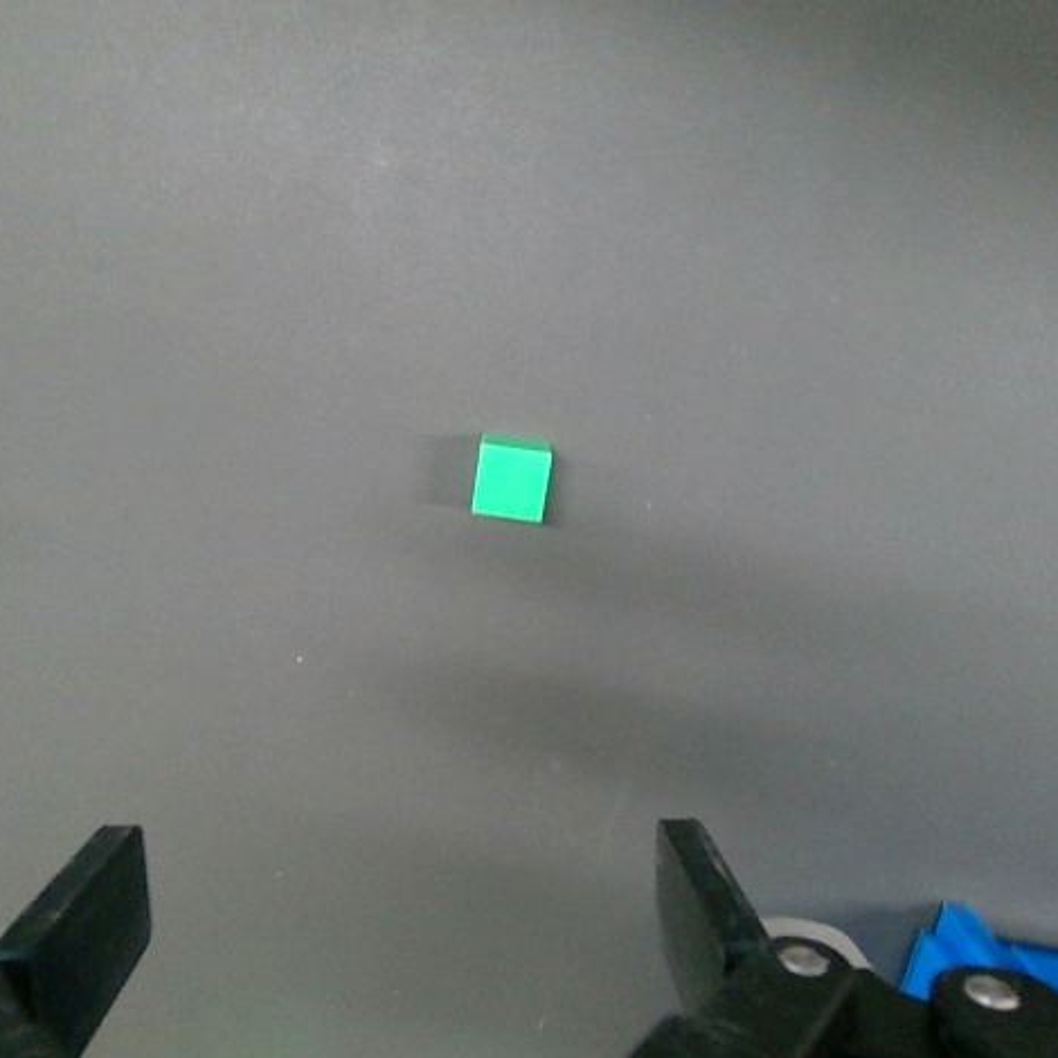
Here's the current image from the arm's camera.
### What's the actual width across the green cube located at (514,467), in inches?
approximately 1.4in

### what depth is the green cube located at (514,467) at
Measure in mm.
approximately 434mm

